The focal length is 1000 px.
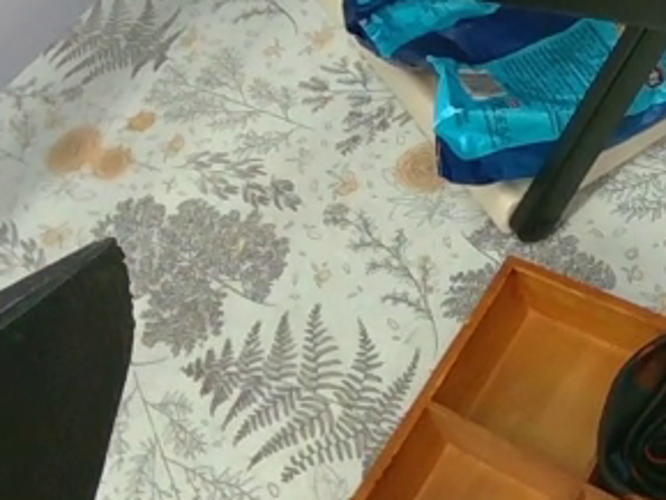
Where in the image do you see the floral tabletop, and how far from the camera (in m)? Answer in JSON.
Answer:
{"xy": [197, 270], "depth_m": 0.642}

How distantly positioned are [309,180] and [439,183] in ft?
0.29

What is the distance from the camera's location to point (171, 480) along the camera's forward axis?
56.8 centimetres

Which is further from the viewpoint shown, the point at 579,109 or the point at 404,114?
the point at 404,114

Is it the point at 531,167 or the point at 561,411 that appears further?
the point at 531,167

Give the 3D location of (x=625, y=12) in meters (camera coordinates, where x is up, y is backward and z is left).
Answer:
(0.109, -0.441, -0.135)

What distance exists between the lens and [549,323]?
0.53 metres

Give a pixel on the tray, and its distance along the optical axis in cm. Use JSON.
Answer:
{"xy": [517, 339], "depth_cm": 53.0}

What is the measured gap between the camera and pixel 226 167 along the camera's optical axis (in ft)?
2.24

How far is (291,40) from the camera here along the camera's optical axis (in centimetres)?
73.1

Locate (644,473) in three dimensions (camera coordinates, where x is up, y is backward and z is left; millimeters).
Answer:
(-96, -430, -134)

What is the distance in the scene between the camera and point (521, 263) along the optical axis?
504 mm

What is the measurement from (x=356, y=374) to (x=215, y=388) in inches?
3.35

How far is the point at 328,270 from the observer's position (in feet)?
1.99

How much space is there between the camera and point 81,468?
13.4cm

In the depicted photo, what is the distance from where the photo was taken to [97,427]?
0.461 ft

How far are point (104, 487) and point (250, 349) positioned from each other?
0.11 meters

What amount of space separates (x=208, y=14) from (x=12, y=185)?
0.640 feet
